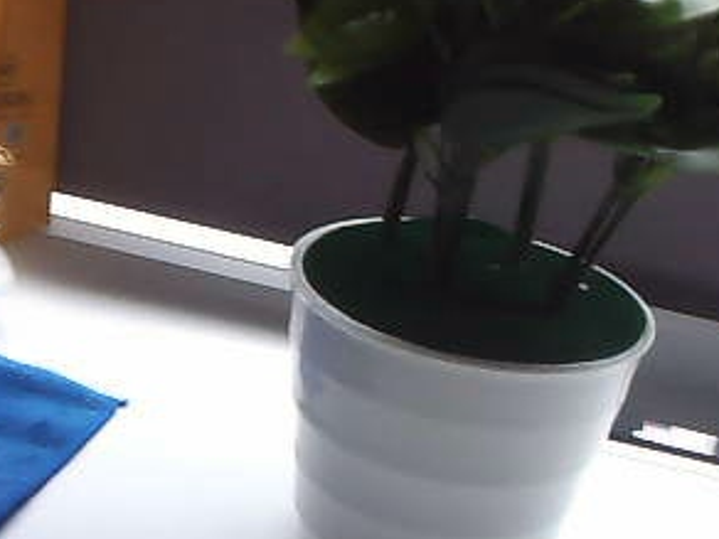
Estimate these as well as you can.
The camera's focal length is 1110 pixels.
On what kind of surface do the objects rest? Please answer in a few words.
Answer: A flat white surface
Could you estimate how much farther the spot at [75, 360] is from the camera than the spot at [702, 30]? In millimeters, please. No need to be exact.
Answer: Around 290 mm
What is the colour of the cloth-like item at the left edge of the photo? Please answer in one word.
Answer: Blue
Quick one: depth of the spot at [466, 419]? In millimeters, please. No need to be exact.
Answer: Around 409 mm
More than 800 mm between the camera and the plant pot near [446, 459]? Yes or no?
Answer: No
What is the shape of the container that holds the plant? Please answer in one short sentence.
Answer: The container is round and tapers towards its base.
